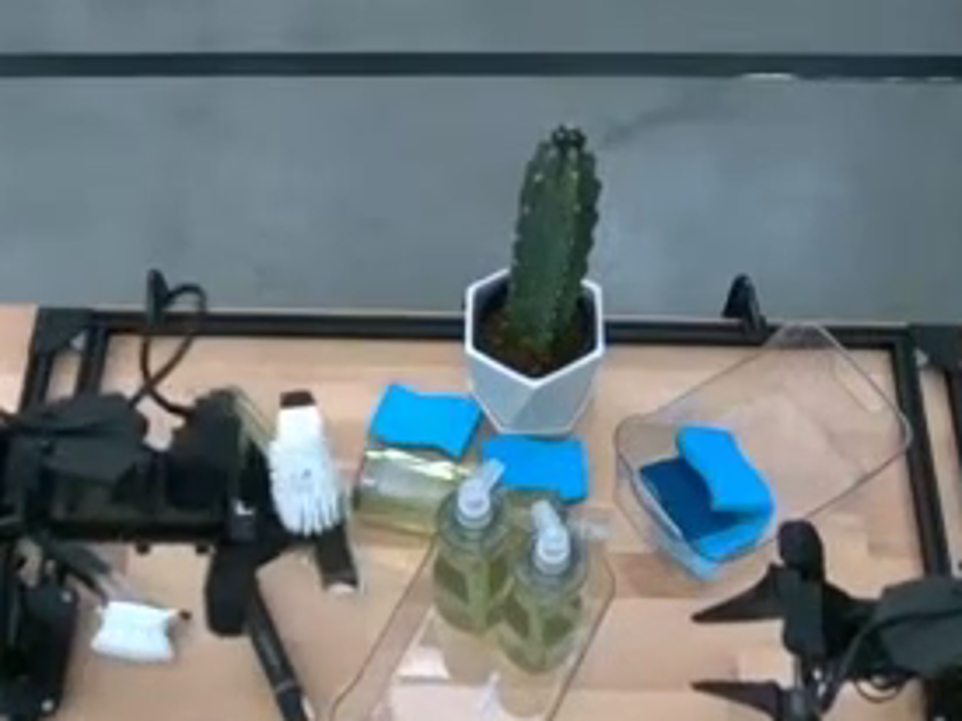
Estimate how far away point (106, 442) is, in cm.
68.0
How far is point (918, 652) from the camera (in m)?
0.71
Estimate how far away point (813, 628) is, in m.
0.76
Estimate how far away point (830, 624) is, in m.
0.77
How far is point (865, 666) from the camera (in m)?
0.80
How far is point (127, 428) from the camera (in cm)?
68.8
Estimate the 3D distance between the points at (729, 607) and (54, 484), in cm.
50.2
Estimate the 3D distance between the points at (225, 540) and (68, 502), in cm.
11.2
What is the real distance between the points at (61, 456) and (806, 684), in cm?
54.3
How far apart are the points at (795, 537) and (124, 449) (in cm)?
49.2
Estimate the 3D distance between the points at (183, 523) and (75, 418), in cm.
11.4
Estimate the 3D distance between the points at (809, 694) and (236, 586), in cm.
42.3
